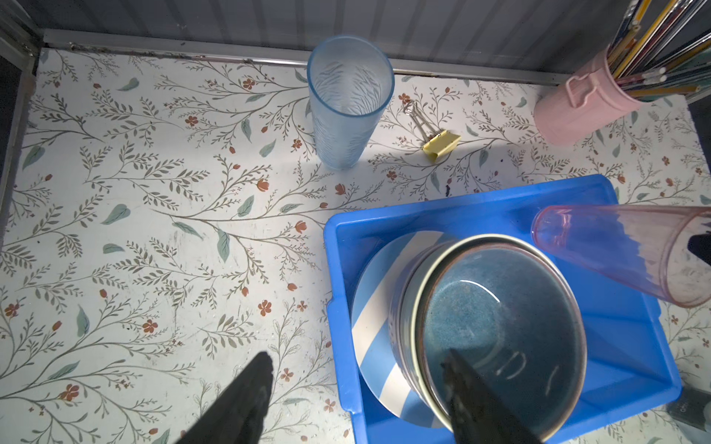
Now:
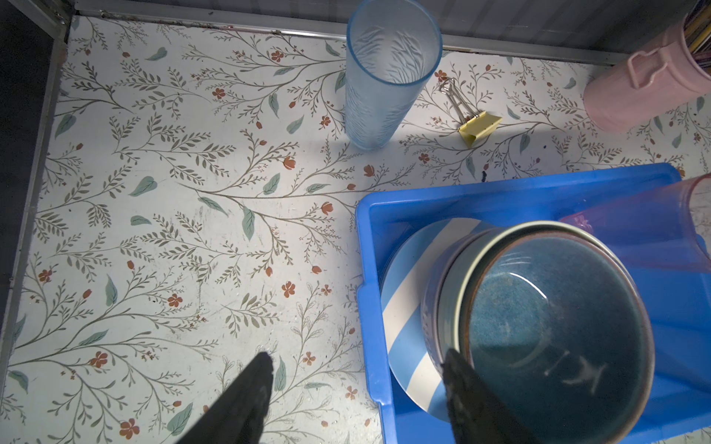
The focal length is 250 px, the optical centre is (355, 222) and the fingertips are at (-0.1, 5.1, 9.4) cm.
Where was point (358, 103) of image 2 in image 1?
[323, 131]
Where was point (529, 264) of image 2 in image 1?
[483, 272]
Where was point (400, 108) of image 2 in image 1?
[362, 135]
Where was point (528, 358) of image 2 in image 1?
[487, 358]
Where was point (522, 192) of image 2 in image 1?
[476, 206]
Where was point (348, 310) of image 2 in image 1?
[324, 324]
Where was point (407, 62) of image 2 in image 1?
[368, 91]
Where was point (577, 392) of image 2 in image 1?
[527, 387]
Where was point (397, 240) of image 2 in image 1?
[368, 254]
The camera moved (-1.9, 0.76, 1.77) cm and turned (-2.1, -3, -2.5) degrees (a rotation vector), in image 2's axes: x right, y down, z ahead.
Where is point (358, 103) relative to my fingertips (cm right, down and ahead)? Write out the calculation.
In image 1: (323, 131)
Lens distortion: small
With the camera's turn undone = (323, 131) rotated by (2.1, 3, 2.5) degrees = (340, 120)
Shift in x = 340 − 358 = -18 px
Pixels from centre = 340 − 355 = -15 px
Depth = (focal length × move right − pixels from centre × move ahead) ÷ shift = (250 × (-1.9) − (-15) × 1.77) ÷ (-18) = (-475 − (-26.55)) ÷ (-18) = -448.45 ÷ (-18) = 24.9 cm
Right of the camera ≈ 0.2 cm
Down from the camera ≈ -11.1 cm
From the fingertips = (right, down, depth) − fingertips = (0.2, -11.1, 24.9) − (-0.1, 5.1, 9.4) = (0.3, -16.2, 15.5) cm
Is that point where the fingertips would close? no
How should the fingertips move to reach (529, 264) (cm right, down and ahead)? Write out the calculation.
In image 1: (483, 272)
Lens distortion: small
With the camera's turn undone = (483, 272) rotated by (2.1, 3, 2.5) degrees = (497, 270)
Shift in x = 497 − 529 = -32 px
Pixels from centre = 497 − 355 = 142 px
Depth = (focal length × move right − pixels from centre × move ahead) ÷ shift = (250 × (-1.9) − 142 × 1.77) ÷ (-32) = (-475 − 251.34) ÷ (-32) = -726.34 ÷ (-32) = 22.7 cm
Right of the camera ≈ 15.8 cm
Down from the camera ≈ 3.6 cm
From the fingertips = (right, down, depth) − fingertips = (15.8, 3.6, 22.7) − (-0.1, 5.1, 9.4) = (15.9, -1.5, 13.3) cm
Is that point where the fingertips would close? no
